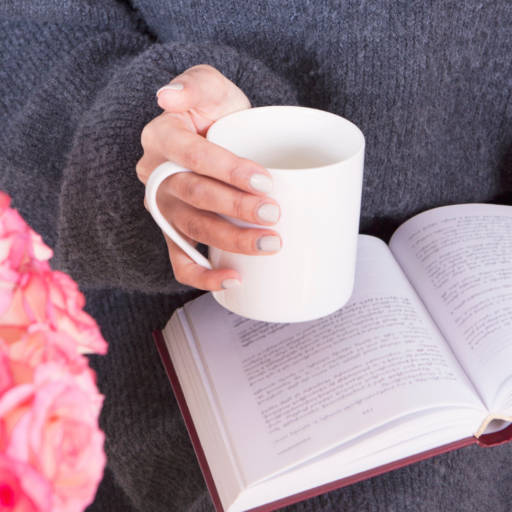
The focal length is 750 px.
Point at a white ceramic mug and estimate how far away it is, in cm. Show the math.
Location: (304, 206)
Edges: (287, 321), (293, 106)
Size in the image = √((293 - 287)² + (321 - 106)²) = 215 px
True size ≈ 11.2 cm
Depth = focal length × true size / size in the image = 750 × 11.2 / 215 = 39.1 cm
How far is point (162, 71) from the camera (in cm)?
49.9
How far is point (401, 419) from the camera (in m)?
0.415
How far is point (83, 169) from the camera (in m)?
0.494
